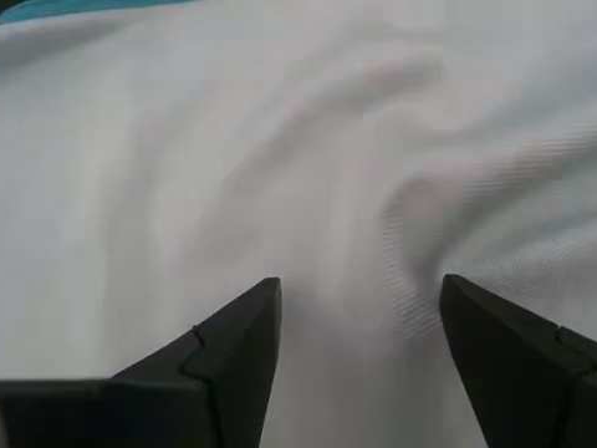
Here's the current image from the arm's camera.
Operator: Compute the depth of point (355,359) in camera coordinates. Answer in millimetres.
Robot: 110
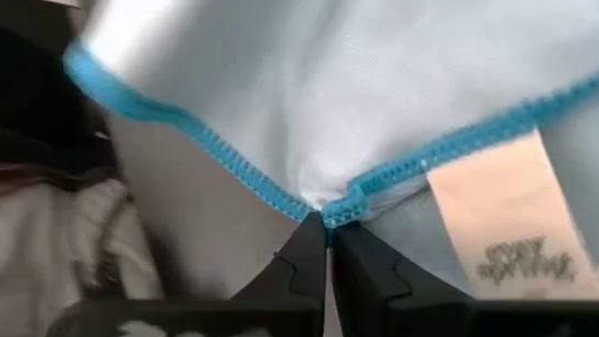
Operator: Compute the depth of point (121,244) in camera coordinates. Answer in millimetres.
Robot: 193
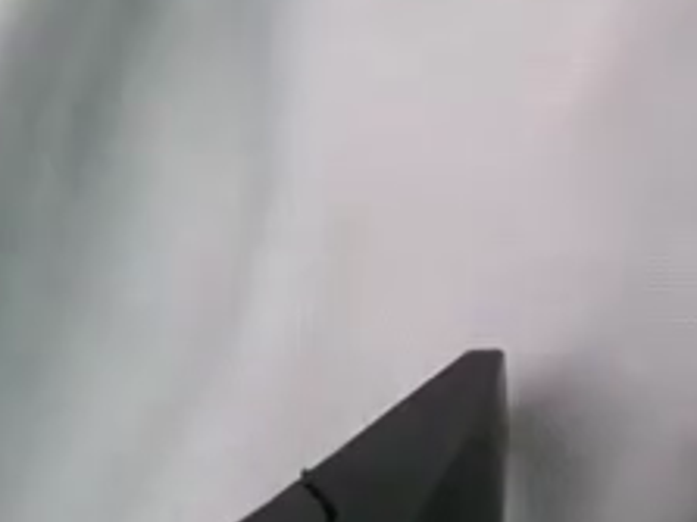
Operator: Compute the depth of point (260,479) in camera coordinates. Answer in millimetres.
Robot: 121
